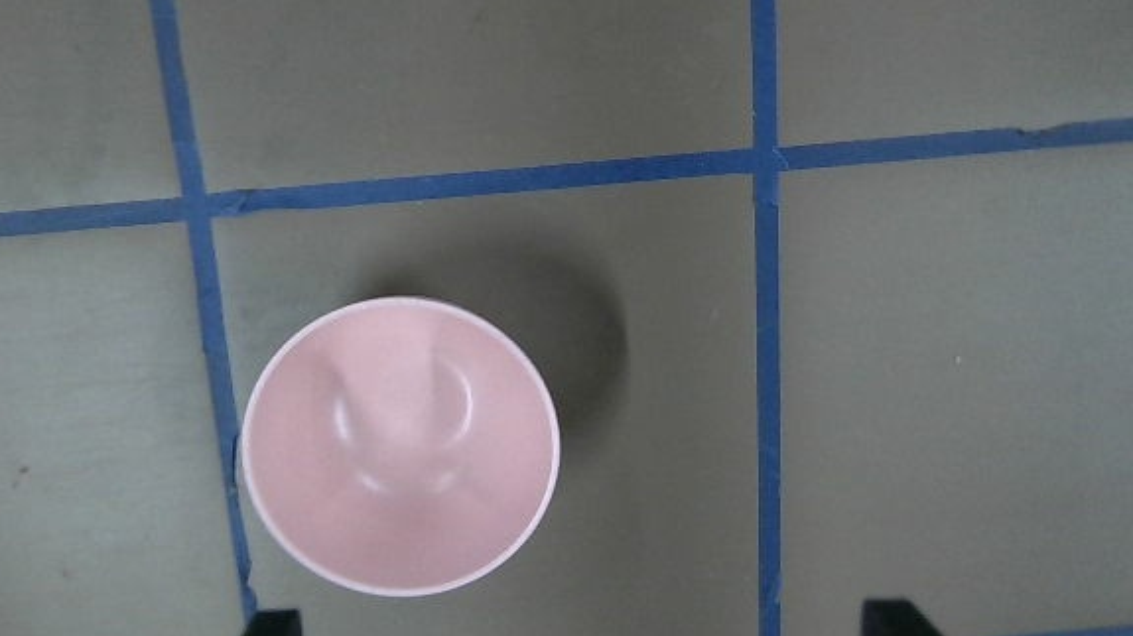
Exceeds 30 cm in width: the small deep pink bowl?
Nope
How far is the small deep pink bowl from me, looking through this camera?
39.5 cm
